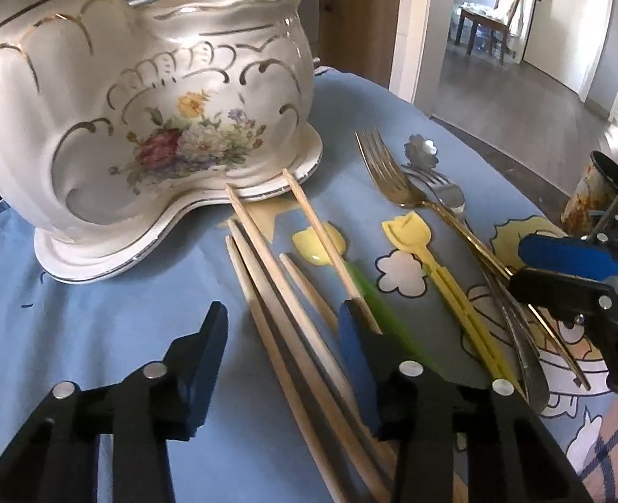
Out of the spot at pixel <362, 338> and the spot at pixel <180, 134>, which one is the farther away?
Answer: spot at pixel <180, 134>
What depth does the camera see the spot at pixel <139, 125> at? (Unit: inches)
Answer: 3.9
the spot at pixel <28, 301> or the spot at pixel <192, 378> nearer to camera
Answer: spot at pixel <192, 378>
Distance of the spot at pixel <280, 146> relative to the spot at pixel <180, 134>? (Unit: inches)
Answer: 2.0
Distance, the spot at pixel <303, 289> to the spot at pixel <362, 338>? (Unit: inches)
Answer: 2.3
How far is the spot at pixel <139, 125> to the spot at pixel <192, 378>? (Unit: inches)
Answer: 3.6
